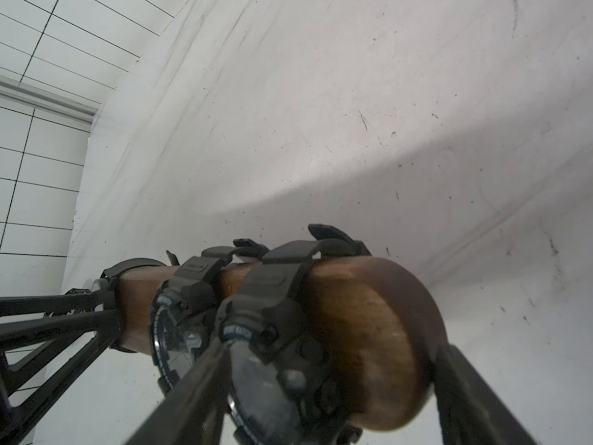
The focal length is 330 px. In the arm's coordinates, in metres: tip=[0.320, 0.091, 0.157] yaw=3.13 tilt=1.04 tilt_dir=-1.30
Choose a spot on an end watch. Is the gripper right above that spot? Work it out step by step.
End watch: pixel (282, 369)
Where the gripper would land: (347, 363)
Gap right in the image ≈ -0.017 m
Gap up in the image ≈ -0.001 m
Image right, in the arm's axes = (cos(yaw), sin(yaw)) = (cos(3.13), sin(3.13)) = (-1.000, 0.012)
Image up, in the arm's axes = (-sin(yaw), cos(yaw)) = (-0.012, -1.000)
Move = gap right · image right + gap up · image up = -0.017 · (-1.000, 0.012) + (-0.001) · (-0.012, -1.000) = (0.017, 0.001) m
Target = tip + move = (0.320, 0.091) + (0.017, 0.001) = (0.337, 0.092) m
Distance to move = √(0.017² + 0.001²) = 0.017 m
Lined up (within 0.02 m)? 0.017 < 0.02, so yes
